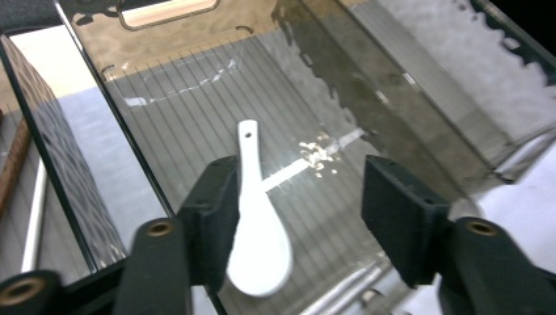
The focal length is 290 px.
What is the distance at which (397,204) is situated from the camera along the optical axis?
3.17 inches

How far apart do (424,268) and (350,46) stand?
7.88 inches

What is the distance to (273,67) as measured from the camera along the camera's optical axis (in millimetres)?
278

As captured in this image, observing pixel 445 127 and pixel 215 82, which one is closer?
pixel 445 127

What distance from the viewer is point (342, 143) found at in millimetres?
256

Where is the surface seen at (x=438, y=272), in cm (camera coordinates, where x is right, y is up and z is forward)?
(4.1, -2.9, 7.2)

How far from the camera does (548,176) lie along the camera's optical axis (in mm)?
296

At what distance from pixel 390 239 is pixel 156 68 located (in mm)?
240

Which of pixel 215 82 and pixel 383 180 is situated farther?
pixel 215 82

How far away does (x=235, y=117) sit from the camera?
24.7 centimetres

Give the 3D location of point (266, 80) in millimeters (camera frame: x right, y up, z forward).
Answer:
(-10, 73, 270)

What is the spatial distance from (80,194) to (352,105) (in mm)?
193

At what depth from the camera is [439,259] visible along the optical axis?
7.1cm

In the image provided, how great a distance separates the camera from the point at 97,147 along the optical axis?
214 millimetres

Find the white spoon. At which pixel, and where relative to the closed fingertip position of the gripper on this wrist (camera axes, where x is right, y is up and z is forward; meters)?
[257, 222], offset (-0.024, -0.038, 0.089)

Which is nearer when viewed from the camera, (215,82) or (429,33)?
(215,82)

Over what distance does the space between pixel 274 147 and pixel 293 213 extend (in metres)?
0.06

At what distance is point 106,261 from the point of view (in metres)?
0.14
